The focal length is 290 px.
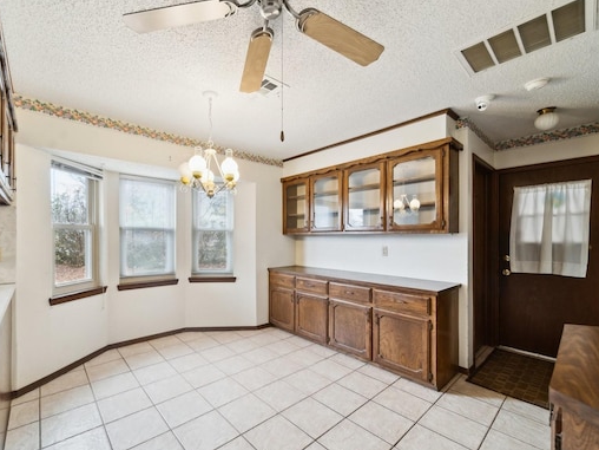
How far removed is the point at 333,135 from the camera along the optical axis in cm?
348

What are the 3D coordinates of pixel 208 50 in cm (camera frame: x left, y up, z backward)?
(58, 109, -180)

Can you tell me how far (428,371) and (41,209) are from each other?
12.1 ft

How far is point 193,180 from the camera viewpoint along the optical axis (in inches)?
105

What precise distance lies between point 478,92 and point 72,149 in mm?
3545

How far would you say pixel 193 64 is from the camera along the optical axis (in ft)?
6.36

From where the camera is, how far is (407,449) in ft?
6.22

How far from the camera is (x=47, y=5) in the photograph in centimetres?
137

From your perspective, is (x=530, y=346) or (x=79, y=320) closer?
(x=79, y=320)

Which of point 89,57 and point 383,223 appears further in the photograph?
point 383,223

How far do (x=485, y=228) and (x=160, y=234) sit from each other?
3944 mm

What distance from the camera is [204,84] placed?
2.20 metres

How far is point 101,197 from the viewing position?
306cm

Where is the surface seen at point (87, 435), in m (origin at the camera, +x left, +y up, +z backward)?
(1.42, -1.40, -1.79)

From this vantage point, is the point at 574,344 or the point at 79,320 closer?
the point at 574,344

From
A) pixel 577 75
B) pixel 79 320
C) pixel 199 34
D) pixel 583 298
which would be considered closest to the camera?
pixel 199 34

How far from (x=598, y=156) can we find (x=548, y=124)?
87 cm

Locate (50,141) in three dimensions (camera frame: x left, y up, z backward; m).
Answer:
(2.23, 0.75, -2.39)

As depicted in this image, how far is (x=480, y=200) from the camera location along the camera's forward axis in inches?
141

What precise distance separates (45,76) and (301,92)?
192cm

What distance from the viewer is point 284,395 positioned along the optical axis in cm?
242

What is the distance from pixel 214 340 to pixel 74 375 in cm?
144

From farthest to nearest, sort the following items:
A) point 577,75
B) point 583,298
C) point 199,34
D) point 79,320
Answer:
point 583,298, point 79,320, point 577,75, point 199,34
